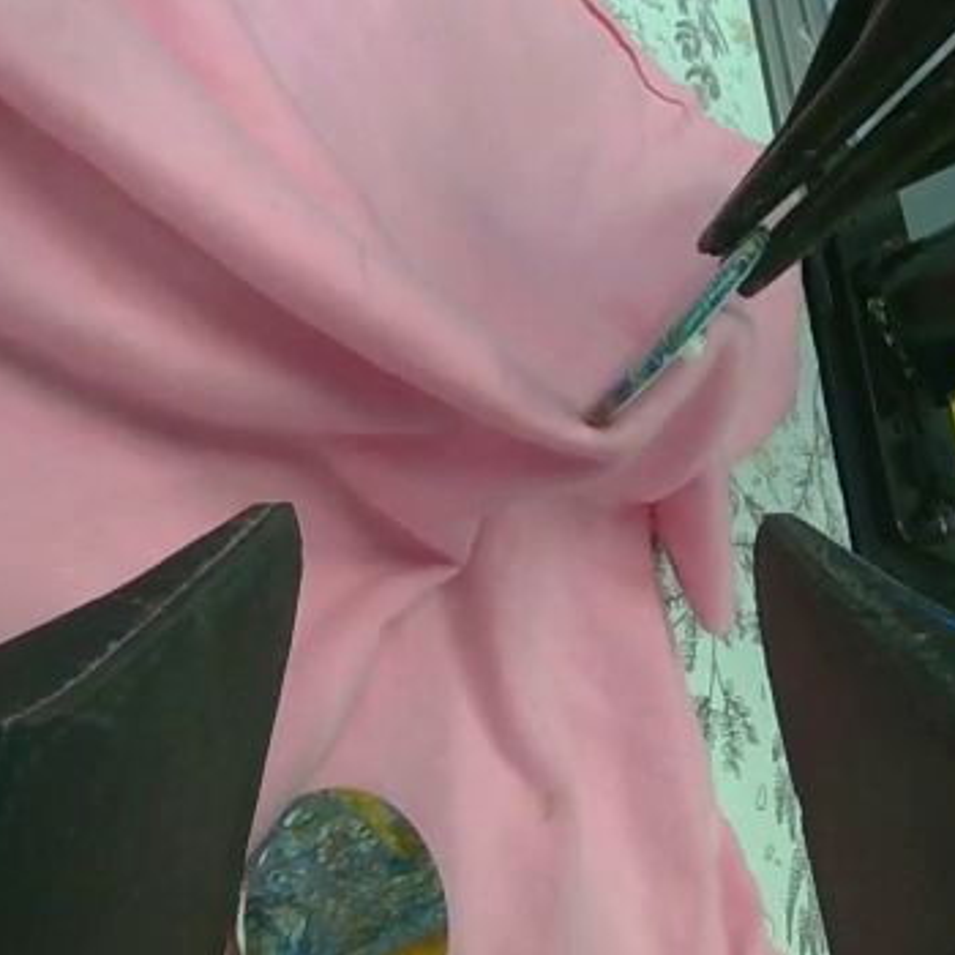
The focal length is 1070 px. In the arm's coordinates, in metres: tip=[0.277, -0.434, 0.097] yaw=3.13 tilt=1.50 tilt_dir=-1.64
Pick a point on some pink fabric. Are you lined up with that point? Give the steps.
Pink fabric: at (167, 159)
Spot straight below the gripper: (264, 664)
Gap right in the picture ≈ -0.052 m
Gap up in the picture ≈ 0.060 m
Picture right, in the arm's axes = (cos(yaw), sin(yaw)) = (cos(3.13), sin(3.13)) = (-1.000, 0.012)
Picture up, in the arm's axes = (-sin(yaw), cos(yaw)) = (-0.012, -1.000)
Move = gap right · picture right + gap up · picture up = -0.052 · (-1.000, 0.012) + 0.060 · (-0.012, -1.000) = (0.051, -0.061) m
Target = tip + move = (0.277, -0.434) + (0.051, -0.061) = (0.328, -0.495) m
Length of the move = √(0.051² + (-0.061)²) = 0.080 m
Lined up (within 0.02 m)? 0.080 ≥ 0.02, so no
